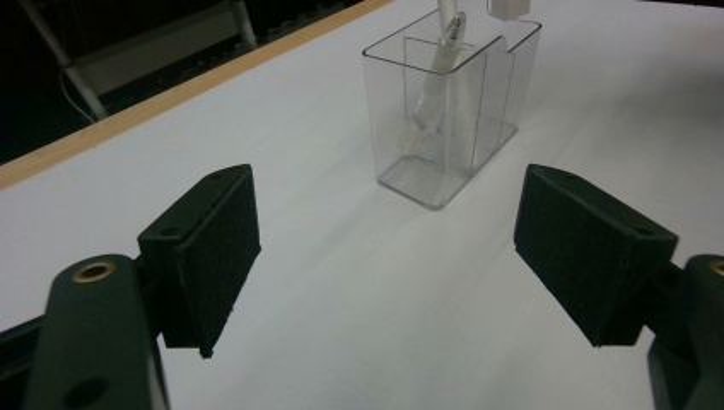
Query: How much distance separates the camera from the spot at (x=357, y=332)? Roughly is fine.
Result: 204mm
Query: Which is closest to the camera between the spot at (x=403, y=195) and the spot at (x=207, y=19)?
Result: The spot at (x=403, y=195)
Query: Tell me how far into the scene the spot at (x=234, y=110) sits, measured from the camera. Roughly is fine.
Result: 403mm
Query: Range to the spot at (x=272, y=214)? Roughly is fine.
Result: 278mm
